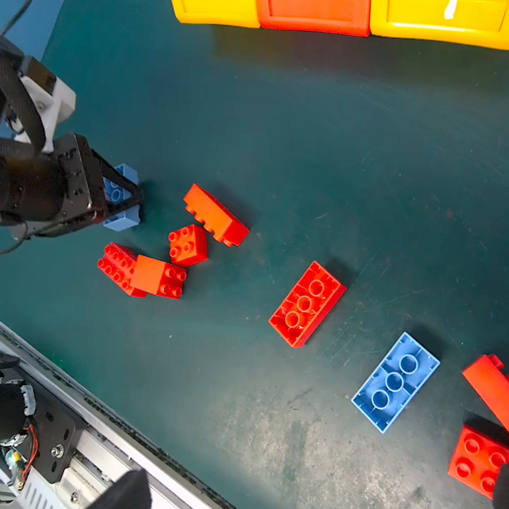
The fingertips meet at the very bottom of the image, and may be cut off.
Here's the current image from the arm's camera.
L/R of the red lego at (319, 291) w.r.t. gripper	Right.
claw tip to the blue brick at (409, 364) distance	19 centimeters.
gripper advance to level with the red lego at (319, 291)	21 centimeters.
